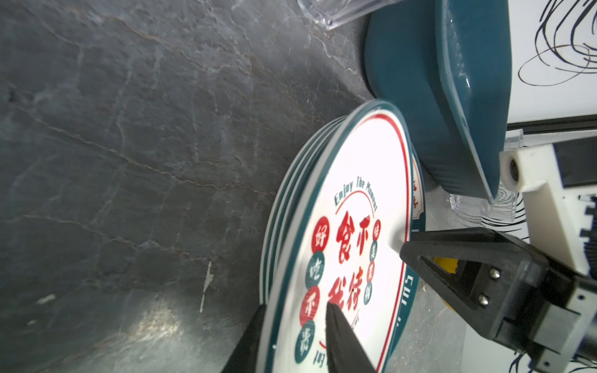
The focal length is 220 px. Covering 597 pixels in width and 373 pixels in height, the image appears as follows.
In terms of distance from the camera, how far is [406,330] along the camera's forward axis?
1.039 feet

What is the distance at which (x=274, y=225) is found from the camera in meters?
0.101

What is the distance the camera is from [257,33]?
0.134 meters

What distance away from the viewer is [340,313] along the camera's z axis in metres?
0.085

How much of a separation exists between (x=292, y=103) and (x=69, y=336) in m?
0.155

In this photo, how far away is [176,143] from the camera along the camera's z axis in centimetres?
10.8

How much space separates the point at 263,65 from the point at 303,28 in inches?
1.87

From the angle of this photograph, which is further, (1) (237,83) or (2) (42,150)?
(1) (237,83)

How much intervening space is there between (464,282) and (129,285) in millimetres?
232

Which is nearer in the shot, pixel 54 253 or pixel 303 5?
pixel 54 253

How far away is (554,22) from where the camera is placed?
0.460 metres

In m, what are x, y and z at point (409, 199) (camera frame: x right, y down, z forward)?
(0.107, 0.011, 0.212)

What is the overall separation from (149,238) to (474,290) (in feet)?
0.731

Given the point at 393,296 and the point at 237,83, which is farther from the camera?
the point at 393,296

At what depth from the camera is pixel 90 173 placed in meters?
0.089

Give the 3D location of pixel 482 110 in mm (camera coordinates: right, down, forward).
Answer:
(340, -131, 404)

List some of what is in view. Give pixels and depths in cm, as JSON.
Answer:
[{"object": "dark teal plastic bin", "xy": [430, 72], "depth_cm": 15.7}]

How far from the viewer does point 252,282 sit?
0.141m
